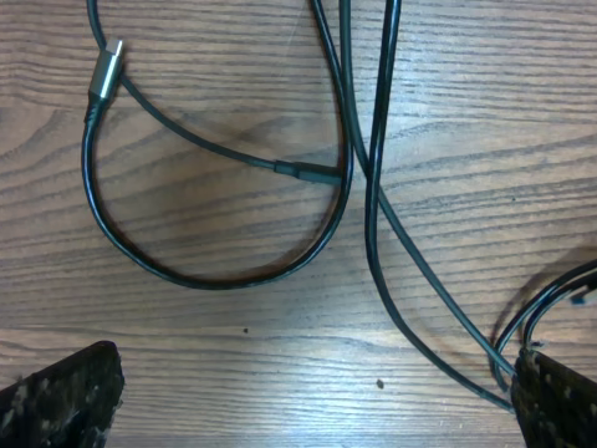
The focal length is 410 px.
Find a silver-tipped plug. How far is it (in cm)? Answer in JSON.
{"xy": [110, 60], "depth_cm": 18.9}
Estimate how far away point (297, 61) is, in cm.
20.4
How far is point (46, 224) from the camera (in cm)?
21.7
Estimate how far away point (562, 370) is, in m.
0.08
